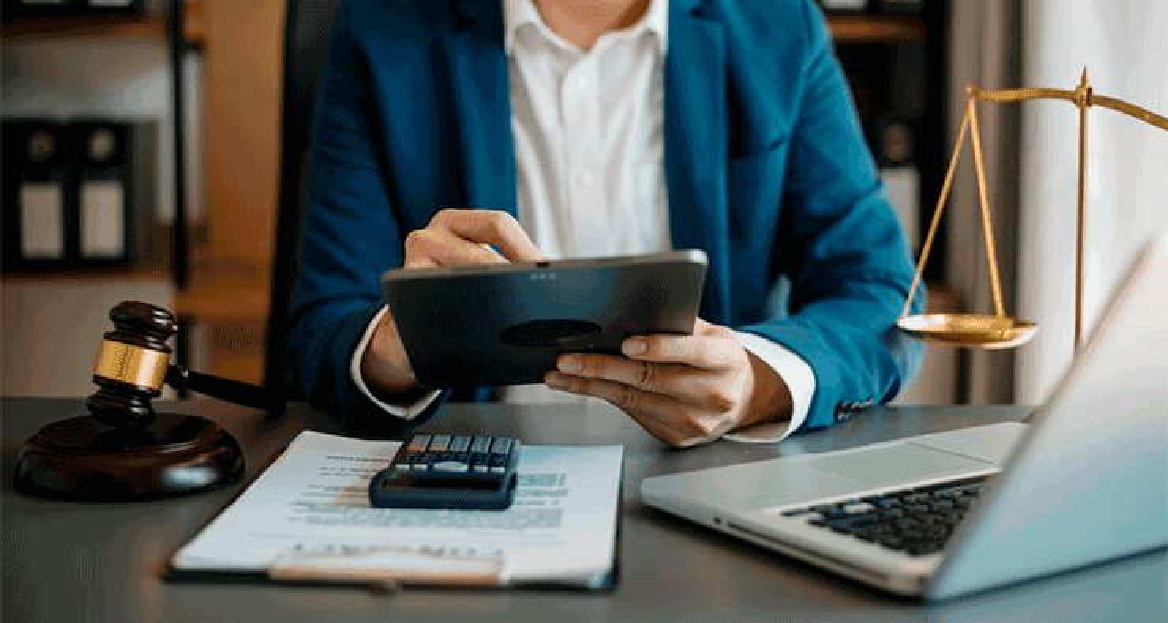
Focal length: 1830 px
Q1. Tell me how far into the scene the clipboard at (398, 551) sits, measured from the camera. I need it in cm. Write numbers in words.
A1. Ninety-eight centimetres.

Q2. Estimate the distance between the camera and the clipboard clip at (389, 568). I need it in cm. Write numbers in words.
A2. Ninety-six centimetres.

Q3. how far is the printed document at (417, 538) from the clipboard clip at (389, 568) in real life
I need it in cm. Write numbers in words.
A3. Five centimetres.

Q4. More than 200 centimetres between the camera and the printed document at (417, 538)? Answer yes or no.
A4. No.

Q5. In the actual world, the clipboard at (398, 551) is how far from the spot at (813, 432)? I need it in cm. Write numbers in words.
A5. Forty-five centimetres.

Q6. closer one? the spot at (771, 377) / the spot at (228, 470)
A6. The spot at (228, 470).

Q7. Any idea how far the spot at (228, 470) is from the spot at (687, 380)? I need it in cm. Write numbers in words.
A7. Thirty-two centimetres.

Q8. the depth at the spot at (813, 432)? I need it in cm. Write numbers in words.
A8. One hundred thirty-four centimetres.

